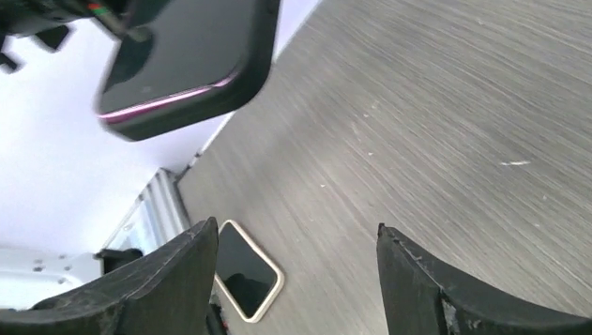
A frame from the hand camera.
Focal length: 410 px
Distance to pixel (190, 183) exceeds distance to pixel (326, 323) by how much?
28.9 cm

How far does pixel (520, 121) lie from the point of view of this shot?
37.4 cm

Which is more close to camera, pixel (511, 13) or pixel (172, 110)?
pixel (172, 110)

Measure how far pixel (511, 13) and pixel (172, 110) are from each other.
41.8 cm

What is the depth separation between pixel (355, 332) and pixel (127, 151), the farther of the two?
35.8 cm

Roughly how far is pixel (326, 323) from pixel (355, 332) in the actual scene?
3.8 cm

